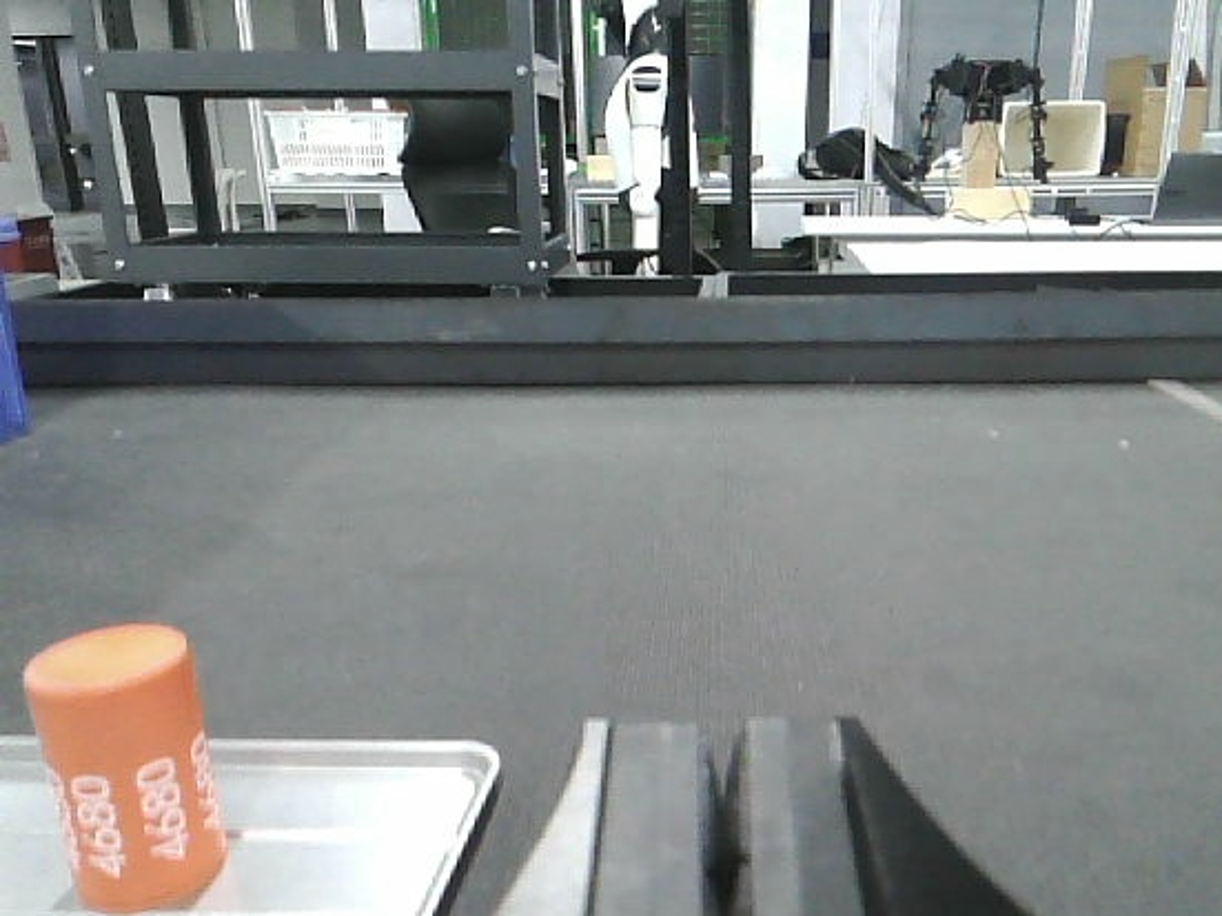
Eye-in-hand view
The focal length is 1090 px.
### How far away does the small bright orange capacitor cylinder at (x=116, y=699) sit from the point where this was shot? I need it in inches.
13.0 inches

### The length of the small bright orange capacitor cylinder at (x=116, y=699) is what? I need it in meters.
0.090 meters

